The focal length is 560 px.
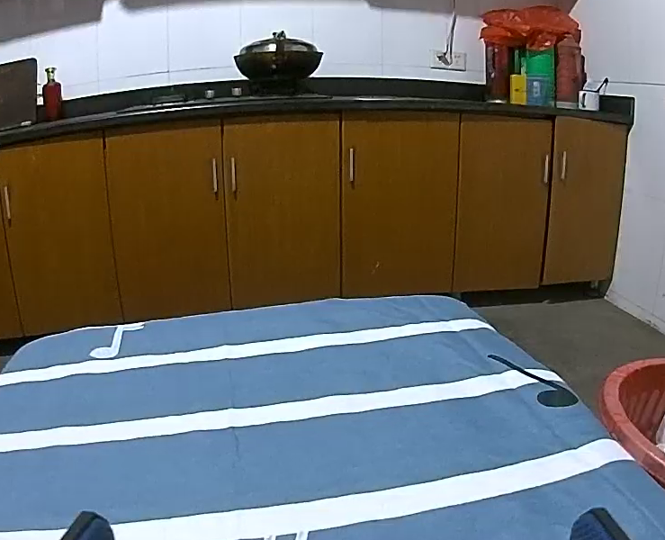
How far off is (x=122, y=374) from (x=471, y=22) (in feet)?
7.594

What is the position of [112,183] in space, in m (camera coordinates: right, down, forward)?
(-0.692, -0.295, 1.654)

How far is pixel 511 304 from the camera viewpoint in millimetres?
2081

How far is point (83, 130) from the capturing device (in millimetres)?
1587

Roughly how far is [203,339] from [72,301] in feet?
4.426

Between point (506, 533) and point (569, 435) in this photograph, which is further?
point (569, 435)

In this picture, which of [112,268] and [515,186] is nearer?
[112,268]

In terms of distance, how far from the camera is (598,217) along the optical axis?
6.694ft

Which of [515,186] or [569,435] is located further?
[515,186]

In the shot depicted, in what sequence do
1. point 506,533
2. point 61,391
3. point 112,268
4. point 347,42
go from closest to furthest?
point 506,533 → point 61,391 → point 112,268 → point 347,42

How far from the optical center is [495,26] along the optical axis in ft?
7.227

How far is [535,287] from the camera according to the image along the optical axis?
7.437 feet

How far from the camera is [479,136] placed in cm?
186.0

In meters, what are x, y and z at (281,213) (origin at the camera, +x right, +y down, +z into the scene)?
(-0.167, -0.186, 1.803)

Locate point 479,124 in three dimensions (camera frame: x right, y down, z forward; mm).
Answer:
(502, -521, 1848)

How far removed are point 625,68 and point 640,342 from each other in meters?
1.106

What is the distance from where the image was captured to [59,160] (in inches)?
62.66

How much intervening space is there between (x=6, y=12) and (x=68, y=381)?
83.78 inches

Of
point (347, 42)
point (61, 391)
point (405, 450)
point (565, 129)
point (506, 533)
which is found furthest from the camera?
point (347, 42)

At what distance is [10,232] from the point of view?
63.19 inches

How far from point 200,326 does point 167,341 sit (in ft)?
0.171

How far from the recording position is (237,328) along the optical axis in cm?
61.7

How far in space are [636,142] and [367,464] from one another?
6.765ft
